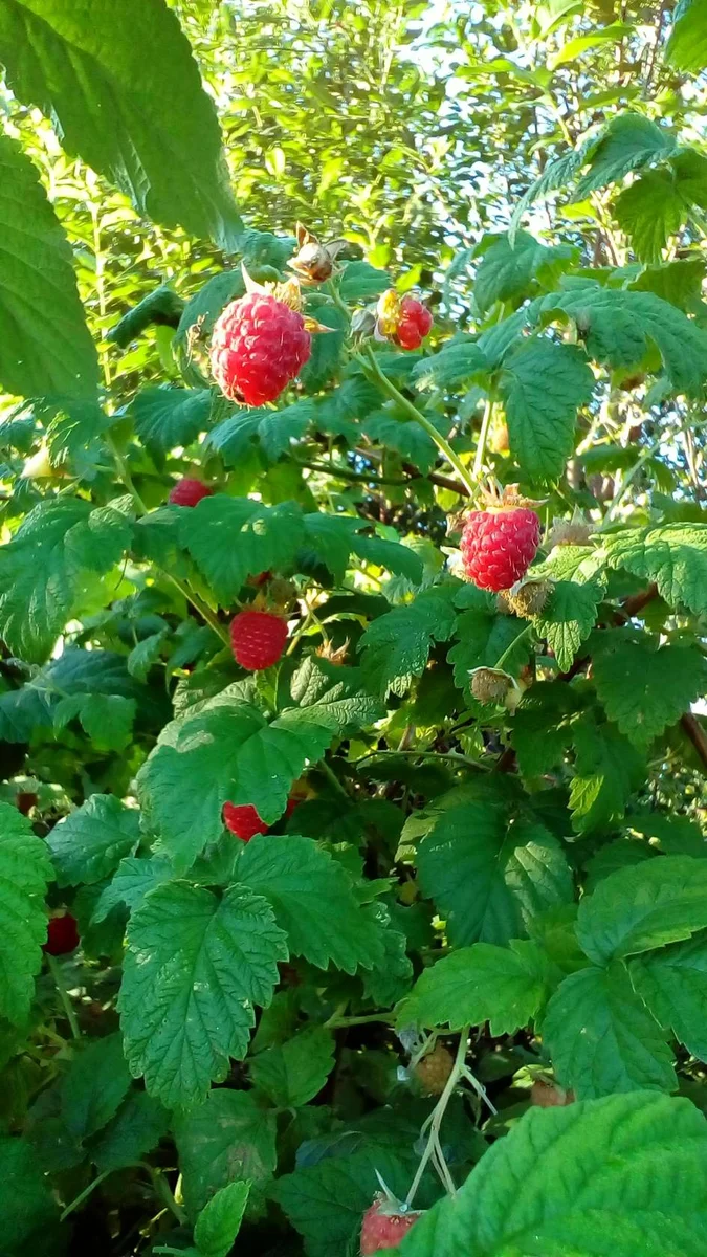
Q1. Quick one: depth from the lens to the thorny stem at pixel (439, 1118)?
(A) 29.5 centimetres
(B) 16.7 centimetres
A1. A

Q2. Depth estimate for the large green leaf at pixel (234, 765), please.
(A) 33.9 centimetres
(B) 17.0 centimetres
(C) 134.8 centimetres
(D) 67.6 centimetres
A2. A

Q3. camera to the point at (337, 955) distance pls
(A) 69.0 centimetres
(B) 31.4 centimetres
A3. B

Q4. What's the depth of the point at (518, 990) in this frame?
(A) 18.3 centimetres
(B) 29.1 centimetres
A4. B

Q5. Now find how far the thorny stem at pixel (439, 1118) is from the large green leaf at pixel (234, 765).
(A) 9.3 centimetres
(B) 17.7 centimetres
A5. A

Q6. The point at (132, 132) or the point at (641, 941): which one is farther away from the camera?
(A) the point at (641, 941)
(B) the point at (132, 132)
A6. A

